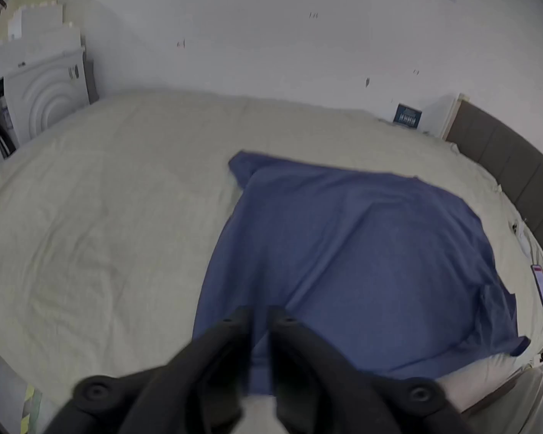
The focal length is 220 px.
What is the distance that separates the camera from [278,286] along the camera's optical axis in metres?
0.267

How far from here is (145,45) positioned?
2.586 feet

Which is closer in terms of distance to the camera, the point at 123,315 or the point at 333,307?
the point at 123,315

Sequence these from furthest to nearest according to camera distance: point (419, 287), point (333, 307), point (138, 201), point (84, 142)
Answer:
point (84, 142) → point (138, 201) → point (419, 287) → point (333, 307)

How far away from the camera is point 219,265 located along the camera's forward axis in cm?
26.6

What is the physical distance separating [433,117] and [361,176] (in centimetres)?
108.3

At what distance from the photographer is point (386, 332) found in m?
0.235

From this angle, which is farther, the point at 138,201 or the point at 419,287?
the point at 138,201

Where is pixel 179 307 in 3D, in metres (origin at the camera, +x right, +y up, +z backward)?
(-0.106, -0.107, -0.227)

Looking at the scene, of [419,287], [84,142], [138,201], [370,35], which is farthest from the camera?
[370,35]

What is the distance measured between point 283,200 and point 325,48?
3.111ft

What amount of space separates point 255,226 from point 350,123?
69.5cm

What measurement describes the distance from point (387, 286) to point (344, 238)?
0.341 ft

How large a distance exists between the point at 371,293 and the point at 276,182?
247 millimetres

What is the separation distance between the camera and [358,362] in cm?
20.7

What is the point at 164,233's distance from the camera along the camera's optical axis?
0.975 ft

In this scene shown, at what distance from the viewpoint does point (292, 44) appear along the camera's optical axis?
82.7 centimetres

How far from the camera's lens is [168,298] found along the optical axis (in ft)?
0.756

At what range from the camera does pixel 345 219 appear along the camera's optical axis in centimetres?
36.8

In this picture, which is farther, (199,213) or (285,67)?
(285,67)

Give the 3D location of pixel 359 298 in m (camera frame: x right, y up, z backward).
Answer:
(0.120, -0.111, -0.268)

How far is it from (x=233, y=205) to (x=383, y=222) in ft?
0.905

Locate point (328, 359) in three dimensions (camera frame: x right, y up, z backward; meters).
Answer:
(0.020, -0.049, -0.063)
